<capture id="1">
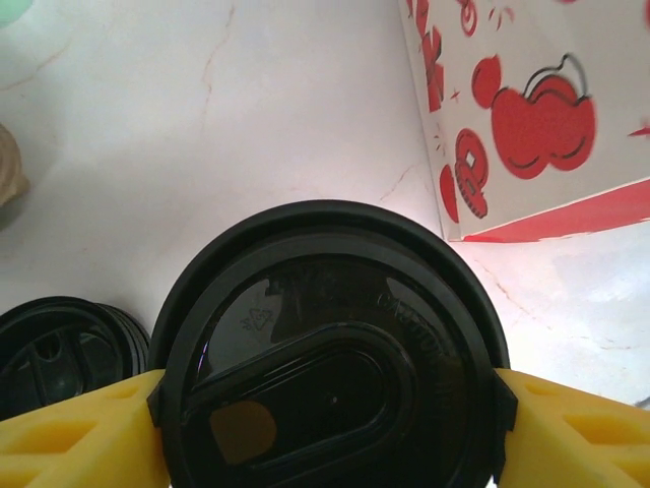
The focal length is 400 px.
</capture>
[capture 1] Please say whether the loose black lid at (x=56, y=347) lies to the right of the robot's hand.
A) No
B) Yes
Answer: A
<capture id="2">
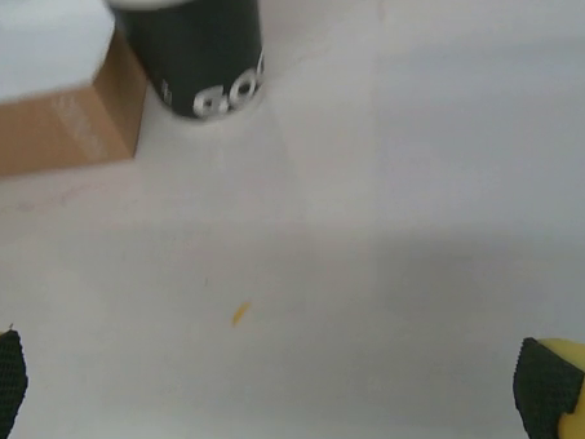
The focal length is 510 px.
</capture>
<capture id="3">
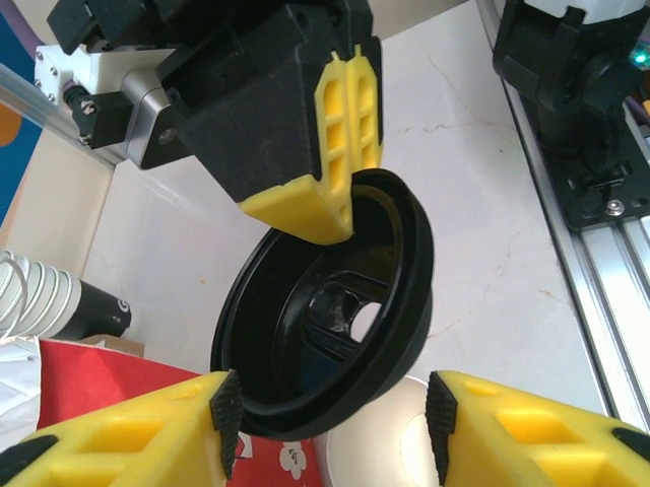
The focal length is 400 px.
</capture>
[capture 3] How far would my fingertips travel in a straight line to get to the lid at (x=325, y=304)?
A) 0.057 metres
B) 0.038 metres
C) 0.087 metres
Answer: A
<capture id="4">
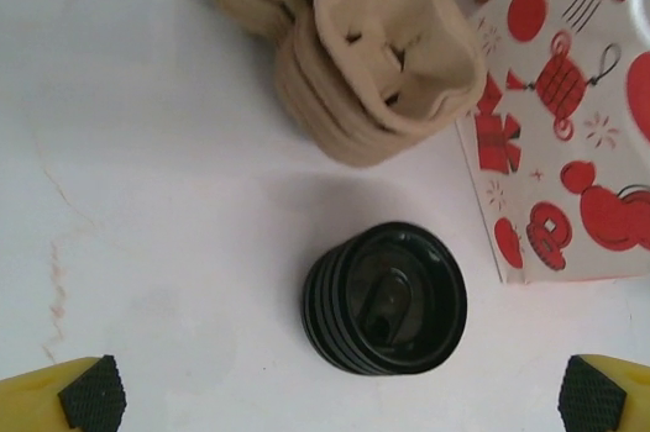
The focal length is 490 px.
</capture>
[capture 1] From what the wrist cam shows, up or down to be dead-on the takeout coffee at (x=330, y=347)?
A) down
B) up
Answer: B
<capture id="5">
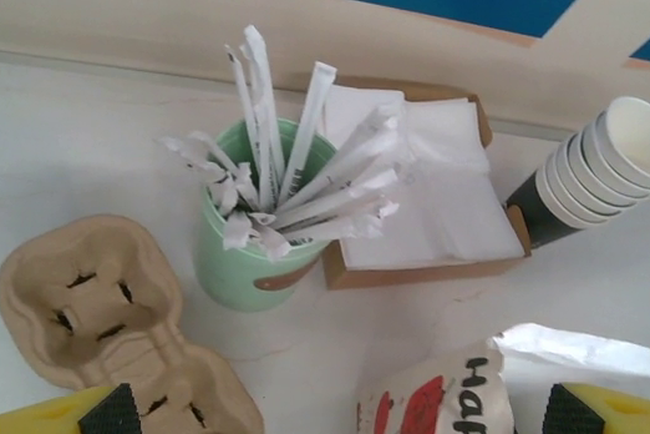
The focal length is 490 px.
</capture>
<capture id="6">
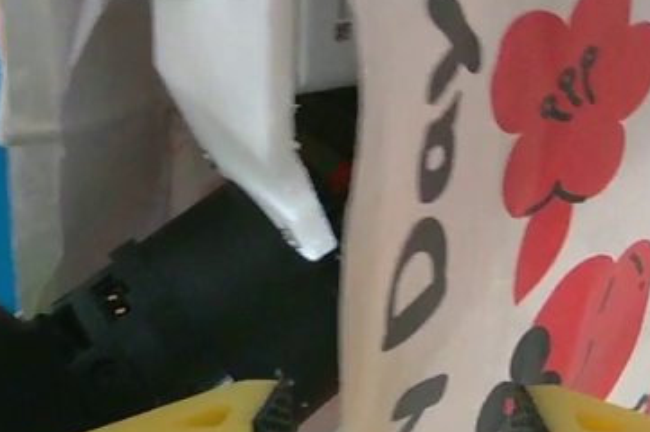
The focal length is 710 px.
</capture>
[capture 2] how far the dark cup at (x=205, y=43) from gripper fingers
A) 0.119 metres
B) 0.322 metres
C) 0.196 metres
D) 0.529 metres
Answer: C
